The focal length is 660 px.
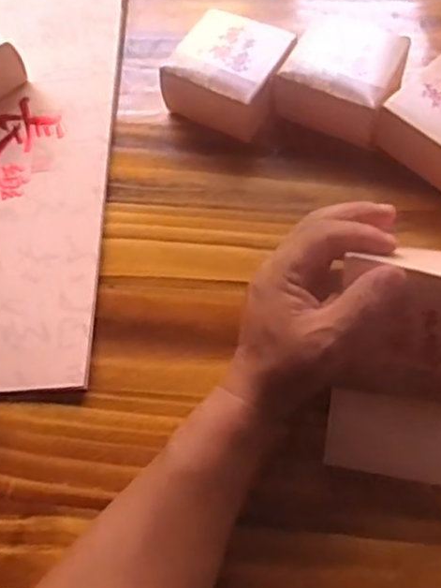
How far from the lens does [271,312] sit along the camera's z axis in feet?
1.282

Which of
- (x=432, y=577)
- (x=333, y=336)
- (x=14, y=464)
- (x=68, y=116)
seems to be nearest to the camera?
(x=333, y=336)

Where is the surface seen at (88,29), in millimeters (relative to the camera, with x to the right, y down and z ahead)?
(-128, -258, 627)

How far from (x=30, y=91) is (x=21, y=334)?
24.7 centimetres

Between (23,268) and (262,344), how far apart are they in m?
0.233

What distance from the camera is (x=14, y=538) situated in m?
0.457

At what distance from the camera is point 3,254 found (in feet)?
1.765

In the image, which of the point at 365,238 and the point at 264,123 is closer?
the point at 365,238

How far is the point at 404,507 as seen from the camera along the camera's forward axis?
1.436 ft

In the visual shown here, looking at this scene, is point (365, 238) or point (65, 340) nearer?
point (365, 238)

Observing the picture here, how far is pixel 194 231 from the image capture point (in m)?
0.537

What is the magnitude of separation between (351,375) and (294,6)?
0.400m

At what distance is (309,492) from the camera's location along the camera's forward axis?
0.446 m

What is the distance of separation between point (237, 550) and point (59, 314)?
0.210 meters

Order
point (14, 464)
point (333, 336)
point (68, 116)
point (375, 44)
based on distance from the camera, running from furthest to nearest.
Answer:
point (68, 116)
point (375, 44)
point (14, 464)
point (333, 336)

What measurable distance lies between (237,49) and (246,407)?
0.312 m

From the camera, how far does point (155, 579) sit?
36.8cm

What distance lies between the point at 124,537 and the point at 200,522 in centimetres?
4.3

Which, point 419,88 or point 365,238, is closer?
point 365,238

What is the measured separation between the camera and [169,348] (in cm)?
49.6

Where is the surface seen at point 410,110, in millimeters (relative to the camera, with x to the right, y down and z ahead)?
(149, -145, 502)

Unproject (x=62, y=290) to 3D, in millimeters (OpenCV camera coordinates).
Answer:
(-120, -5, 516)

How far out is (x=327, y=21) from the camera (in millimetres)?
566
